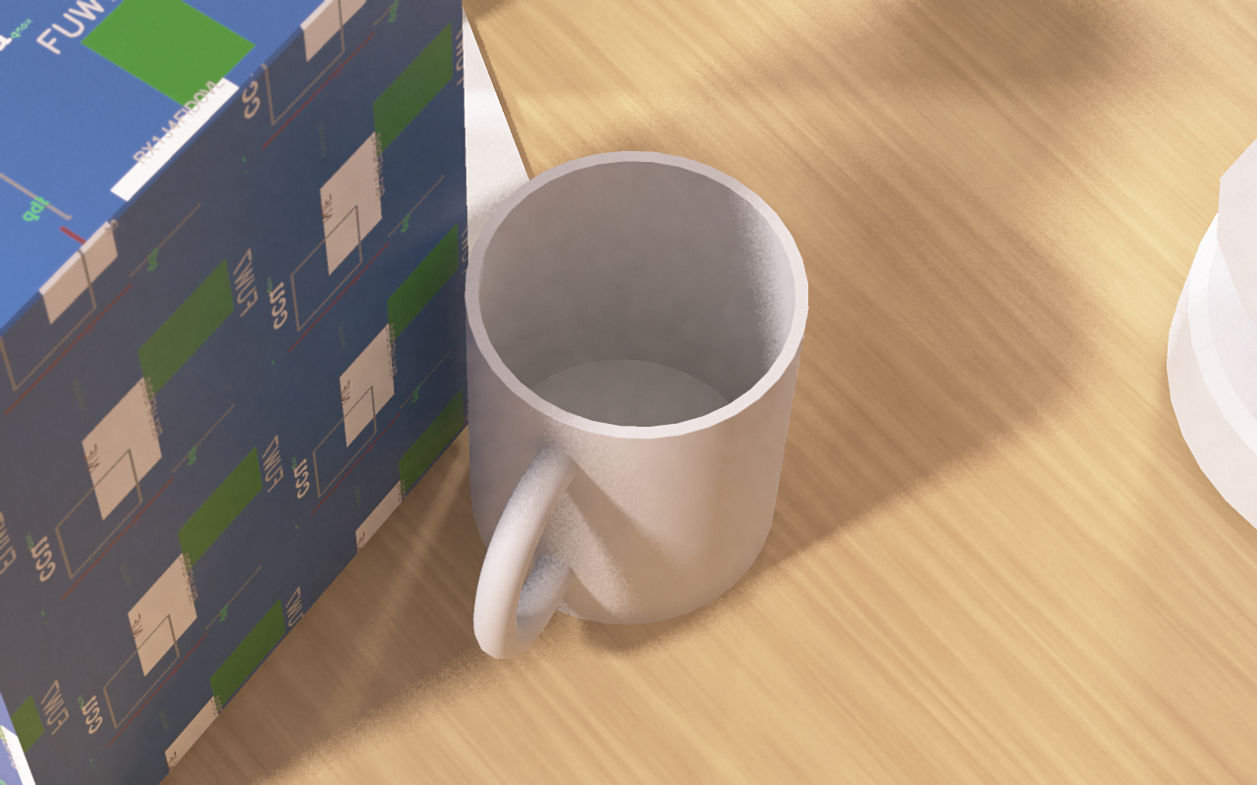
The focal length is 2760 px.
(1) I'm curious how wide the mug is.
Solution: 0.076 metres
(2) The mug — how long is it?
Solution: 0.120 metres
